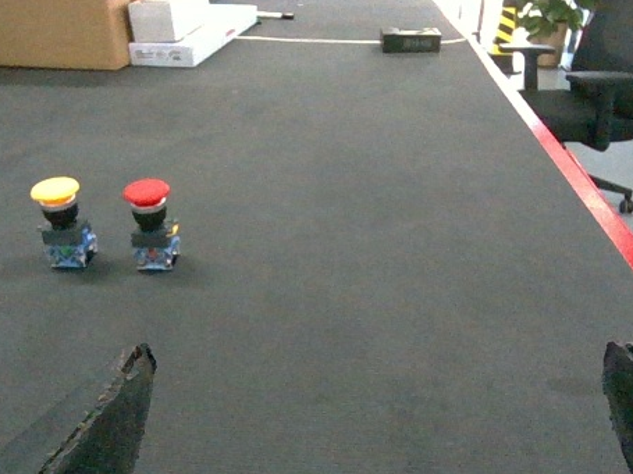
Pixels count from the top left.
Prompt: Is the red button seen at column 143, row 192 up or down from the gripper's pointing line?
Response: down

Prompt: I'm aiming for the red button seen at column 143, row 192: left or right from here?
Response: left

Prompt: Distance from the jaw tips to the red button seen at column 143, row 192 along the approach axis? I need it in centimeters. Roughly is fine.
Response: about 35 cm

